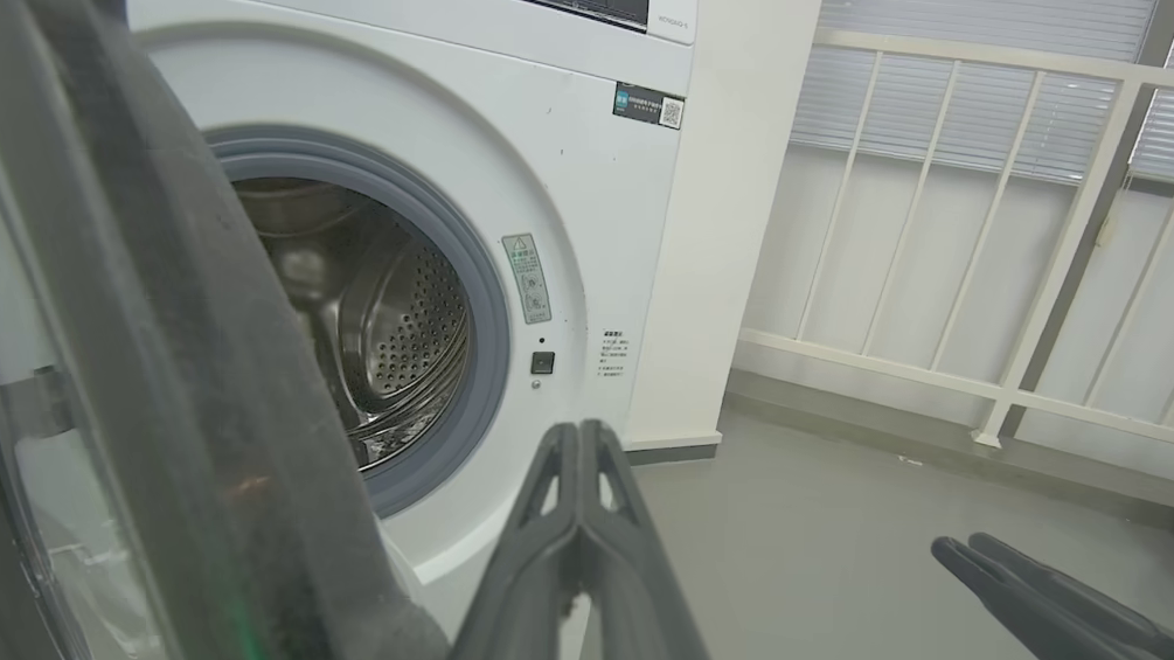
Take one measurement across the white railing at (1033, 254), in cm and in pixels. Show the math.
True size ≈ 104.6 cm
Opposite edges: (986, 443), (1082, 59)
Size in pixels = √((1082 - 986)² + (443 - 59)²) = 396 px
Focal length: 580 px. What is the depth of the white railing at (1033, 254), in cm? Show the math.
Distance = focal length · true size / size in pixels = 580 · 104.6 / 396 = 153.2 cm
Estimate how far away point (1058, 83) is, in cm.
140.5
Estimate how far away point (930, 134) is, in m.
1.561
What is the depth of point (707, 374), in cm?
142.2
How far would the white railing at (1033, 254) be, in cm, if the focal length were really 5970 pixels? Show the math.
Distance = focal length · true size / size in pixels = 5970 · 104.6 / 396 = 1576.9 cm
